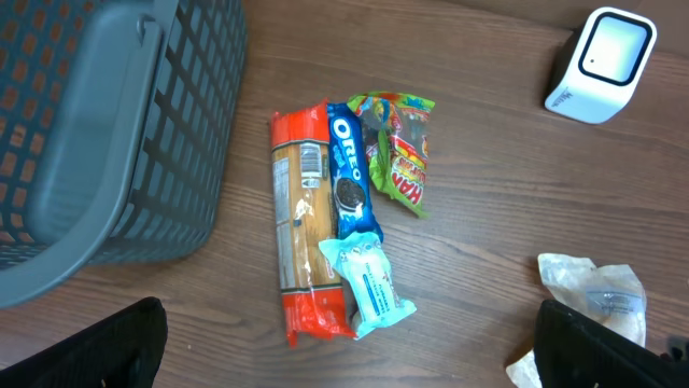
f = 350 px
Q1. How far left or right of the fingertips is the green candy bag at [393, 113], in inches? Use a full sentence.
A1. The off-center distance of the green candy bag at [393, 113] from the gripper centerline is 2.3 in right.

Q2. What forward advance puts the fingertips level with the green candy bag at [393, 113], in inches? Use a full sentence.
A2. For the fingertips to be even with the green candy bag at [393, 113], the arm must advance 14.3 in.

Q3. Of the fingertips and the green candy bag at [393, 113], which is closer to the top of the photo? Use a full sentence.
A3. The green candy bag at [393, 113] is nearer the top of the photo than the fingertips.

